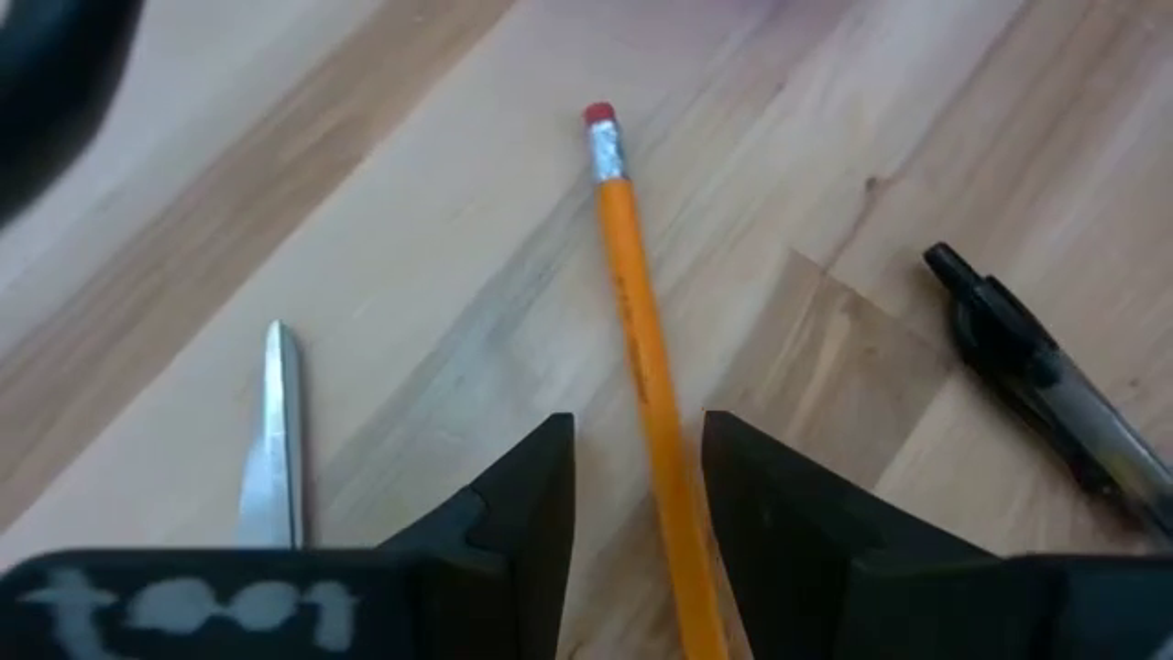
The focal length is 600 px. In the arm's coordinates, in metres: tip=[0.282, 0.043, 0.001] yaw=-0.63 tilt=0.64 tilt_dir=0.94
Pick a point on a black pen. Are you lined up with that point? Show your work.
Black pen: at (1036, 374)
Spot straight below the gripper: (643, 442)
Gap right in the picture ≈ 0.073 m
Gap up in the picture ≈ 0.011 m
Picture right, in the arm's axes = (cos(yaw), sin(yaw)) = (cos(-0.63), sin(-0.63)) = (0.808, -0.589)
Picture up, in the arm's axes = (-sin(yaw), cos(yaw)) = (0.589, 0.808)
Move = gap right × picture right + gap up × picture up = 0.073 × (0.808, -0.589) + 0.011 × (0.589, 0.808) = (0.065, -0.034) m
New position = tip + move = (0.282, 0.043) + (0.065, -0.034) = (0.347, 0.009) m
Length of the move = √(0.065² + (-0.034)²) = 0.073 m
Lined up (within 0.02 m)? 0.073 ≥ 0.02, so no
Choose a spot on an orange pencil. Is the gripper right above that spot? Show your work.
Orange pencil: at (631, 314)
Spot straight below the gripper: (643, 442)
Gap right in the picture ≈ -0.002 m
Gap up in the picture ≈ 0.026 m
Picture right, in the arm's axes = (cos(yaw), sin(yaw)) = (cos(-0.63), sin(-0.63)) = (0.808, -0.589)
Picture up, in the arm's axes = (-sin(yaw), cos(yaw)) = (0.589, 0.808)
Move = gap right × picture right + gap up × picture up = -0.002 × (0.808, -0.589) + 0.026 × (0.589, 0.808) = (0.014, 0.022) m
New position = tip + move = (0.282, 0.043) + (0.014, 0.022) = (0.296, 0.065) m
Length of the move = √(0.014² + 0.022²) = 0.026 m
Lined up (within 0.02 m)? 0.026 ≥ 0.02, so no
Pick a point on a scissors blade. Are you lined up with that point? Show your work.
Scissors blade: at (277, 431)
Spot straight below the gripper: (643, 442)
Gap right in the picture ≈ -0.072 m
Gap up in the picture ≈ 0.003 m
Picture right, in the arm's axes = (cos(yaw), sin(yaw)) = (cos(-0.63), sin(-0.63)) = (0.808, -0.589)
Picture up, in the arm's axes = (-sin(yaw), cos(yaw)) = (0.589, 0.808)
Move = gap right × picture right + gap up × picture up = -0.072 × (0.808, -0.589) + 0.003 × (0.589, 0.808) = (-0.056, 0.045) m
New position = tip + move = (0.282, 0.043) + (-0.056, 0.045) = (0.226, 0.088) m
Length of the move = √((-0.056)² + 0.045²) = 0.072 m
Lined up (within 0.02 m)? 0.072 ≥ 0.02, so no
